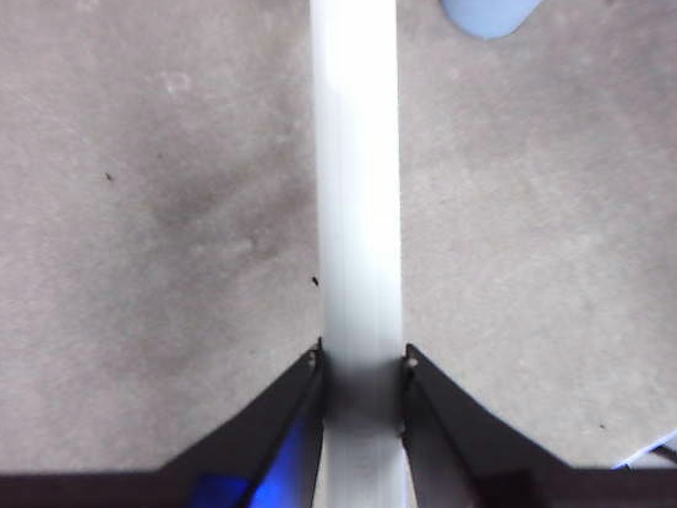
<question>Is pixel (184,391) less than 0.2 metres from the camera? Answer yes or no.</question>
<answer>no</answer>
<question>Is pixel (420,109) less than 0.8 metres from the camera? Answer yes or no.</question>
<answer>yes</answer>
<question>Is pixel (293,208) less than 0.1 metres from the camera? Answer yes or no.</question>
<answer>no</answer>
